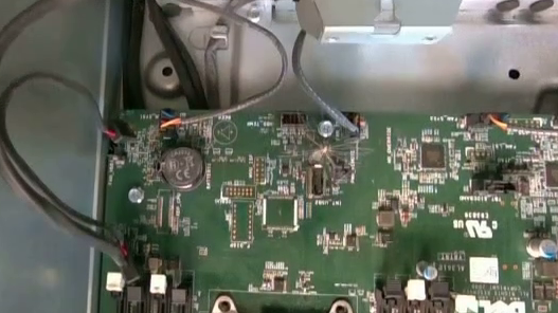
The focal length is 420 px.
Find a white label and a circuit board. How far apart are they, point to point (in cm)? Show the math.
White label: at (482, 267), depth ~ 19.7 cm
Circuit board: at (266, 213), depth ~ 20.8 cm
Offset in the image plane ~ 10.4 cm
Depth offset = 20.8 - 19.7 = 1.1 cm
Distance = sqrt(offset in the image plane**2 + depth offset**2) = sqrt(10.4**2 + 1.1**2) = 10.5 cm
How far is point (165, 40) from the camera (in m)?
0.232
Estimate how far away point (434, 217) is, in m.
0.201
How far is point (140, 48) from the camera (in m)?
0.240
